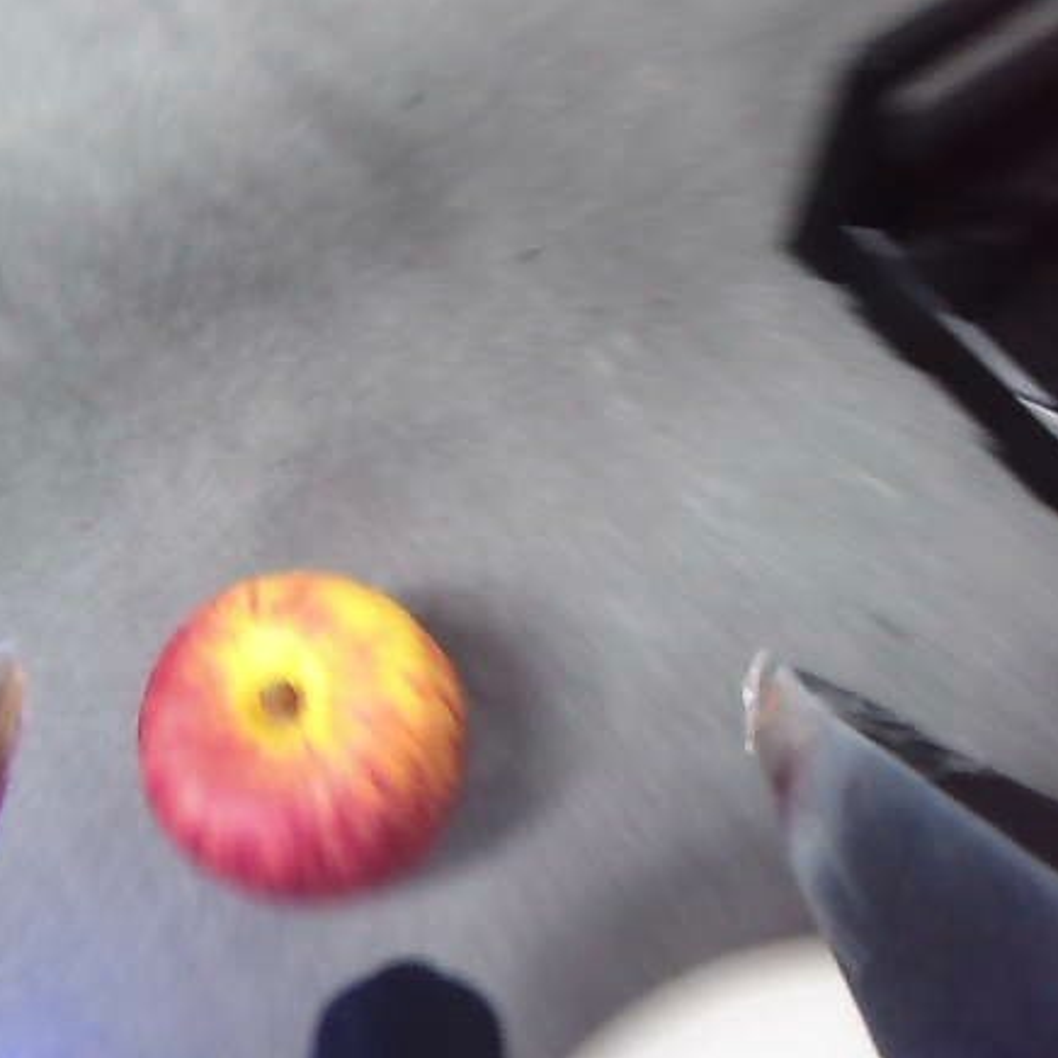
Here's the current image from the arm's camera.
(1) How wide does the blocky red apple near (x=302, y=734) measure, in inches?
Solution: Approximately 3 in.
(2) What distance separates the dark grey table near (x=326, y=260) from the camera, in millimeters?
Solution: Roughly 354 mm from the viewpoint.
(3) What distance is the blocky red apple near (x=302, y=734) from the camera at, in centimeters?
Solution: Roughly 22 cm.
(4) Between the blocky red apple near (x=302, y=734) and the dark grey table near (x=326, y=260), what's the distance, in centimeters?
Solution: roughly 18 cm
